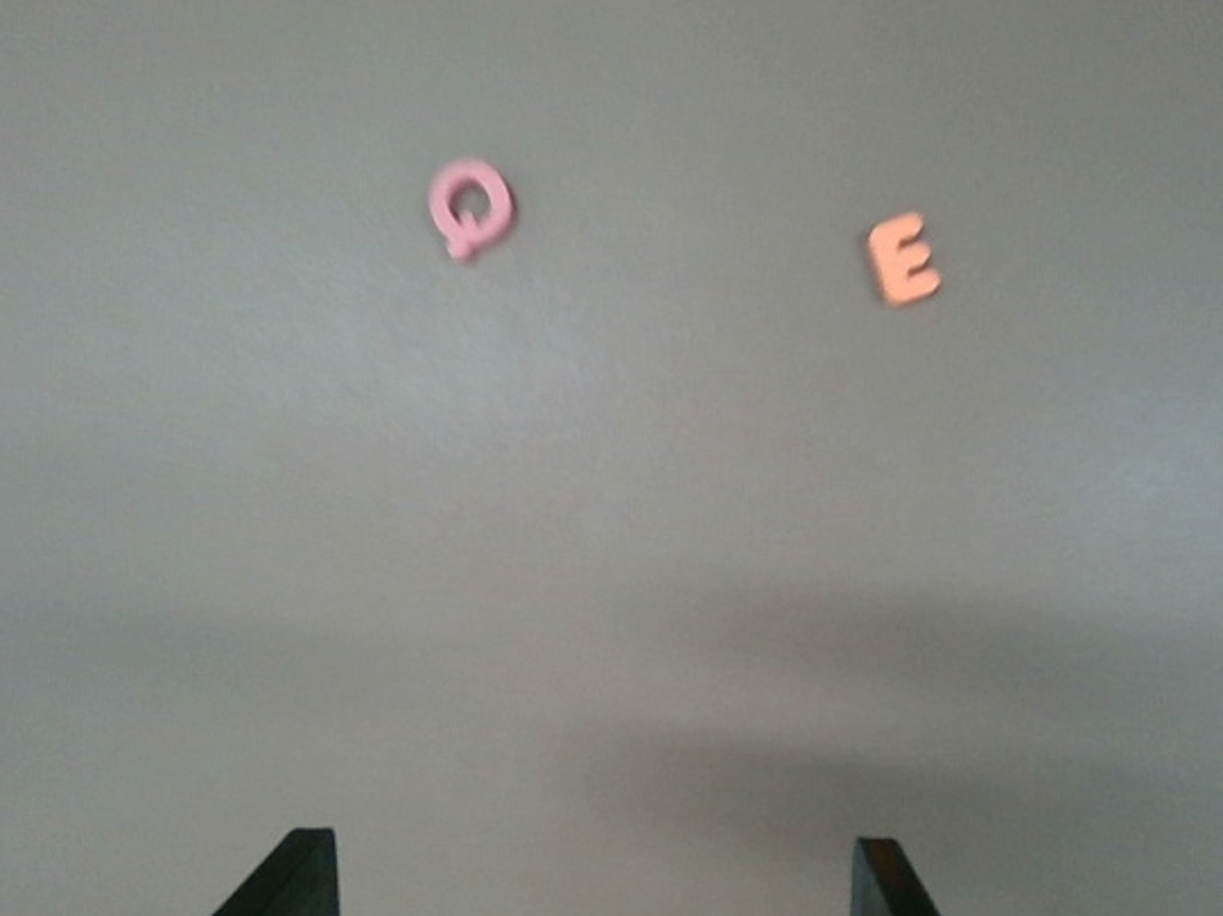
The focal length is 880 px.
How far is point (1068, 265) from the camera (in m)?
0.349
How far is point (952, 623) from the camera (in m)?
0.362
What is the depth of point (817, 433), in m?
0.358
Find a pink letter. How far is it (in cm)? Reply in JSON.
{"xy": [466, 231], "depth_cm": 35.2}
